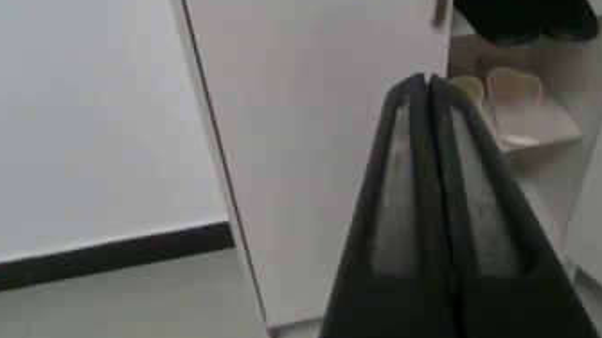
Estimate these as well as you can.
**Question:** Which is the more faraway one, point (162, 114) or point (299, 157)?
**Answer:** point (162, 114)

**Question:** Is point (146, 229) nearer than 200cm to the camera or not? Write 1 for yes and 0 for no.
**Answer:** 1

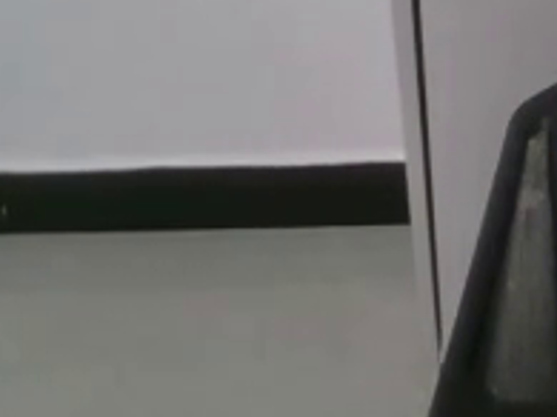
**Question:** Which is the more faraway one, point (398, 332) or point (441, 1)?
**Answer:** point (398, 332)

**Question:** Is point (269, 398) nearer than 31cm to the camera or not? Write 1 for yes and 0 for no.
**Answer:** 0

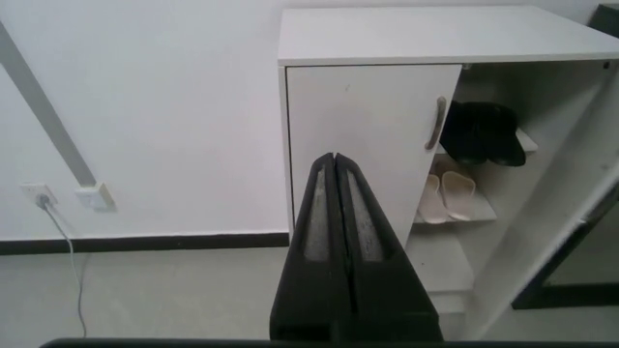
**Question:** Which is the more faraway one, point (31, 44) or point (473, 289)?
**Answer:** point (473, 289)

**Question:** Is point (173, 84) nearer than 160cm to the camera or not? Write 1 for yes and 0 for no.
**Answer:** 1

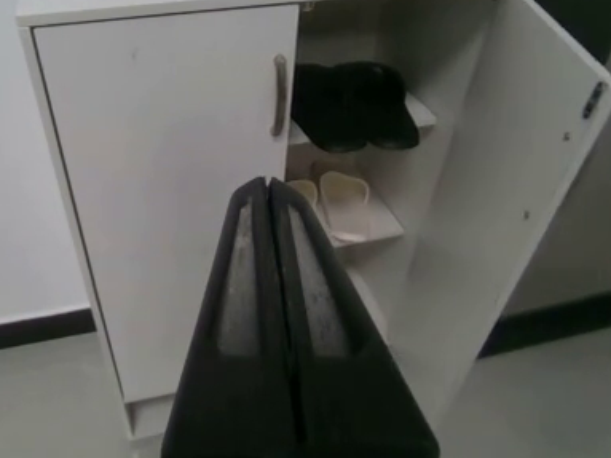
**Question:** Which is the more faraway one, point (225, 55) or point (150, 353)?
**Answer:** point (150, 353)

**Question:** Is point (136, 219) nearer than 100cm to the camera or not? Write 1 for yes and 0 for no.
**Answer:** 1

